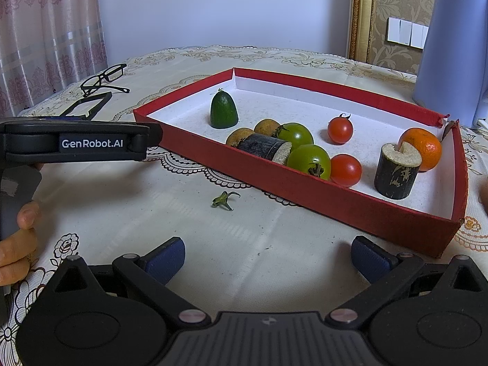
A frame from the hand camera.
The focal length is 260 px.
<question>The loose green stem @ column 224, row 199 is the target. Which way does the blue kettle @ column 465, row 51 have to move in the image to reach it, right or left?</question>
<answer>Left.</answer>
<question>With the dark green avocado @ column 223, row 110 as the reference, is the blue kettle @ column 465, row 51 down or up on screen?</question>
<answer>Up.</answer>
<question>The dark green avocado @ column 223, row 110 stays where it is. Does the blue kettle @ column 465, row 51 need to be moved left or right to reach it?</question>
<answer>Left.</answer>
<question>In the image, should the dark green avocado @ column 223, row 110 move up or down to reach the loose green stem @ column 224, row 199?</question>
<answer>Down.</answer>
